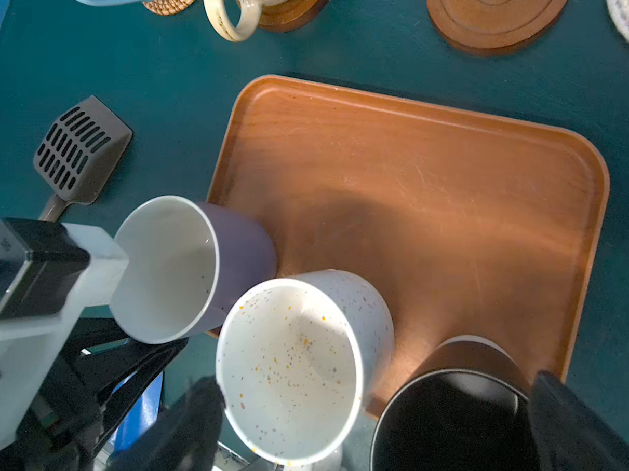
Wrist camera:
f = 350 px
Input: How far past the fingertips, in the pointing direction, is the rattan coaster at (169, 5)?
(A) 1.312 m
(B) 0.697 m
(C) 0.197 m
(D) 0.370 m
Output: D
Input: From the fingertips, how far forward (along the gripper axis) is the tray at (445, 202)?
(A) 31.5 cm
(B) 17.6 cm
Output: B
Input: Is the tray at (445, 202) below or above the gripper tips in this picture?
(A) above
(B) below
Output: A
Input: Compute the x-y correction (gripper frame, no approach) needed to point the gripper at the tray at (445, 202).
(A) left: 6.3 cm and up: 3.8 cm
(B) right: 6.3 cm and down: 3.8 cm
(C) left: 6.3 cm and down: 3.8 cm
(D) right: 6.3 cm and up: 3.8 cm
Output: B
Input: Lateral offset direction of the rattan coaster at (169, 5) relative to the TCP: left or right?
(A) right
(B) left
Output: B
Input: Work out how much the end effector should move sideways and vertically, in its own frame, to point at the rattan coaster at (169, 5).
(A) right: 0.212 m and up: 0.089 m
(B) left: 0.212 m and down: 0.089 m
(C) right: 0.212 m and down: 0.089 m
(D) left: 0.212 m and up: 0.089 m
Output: D
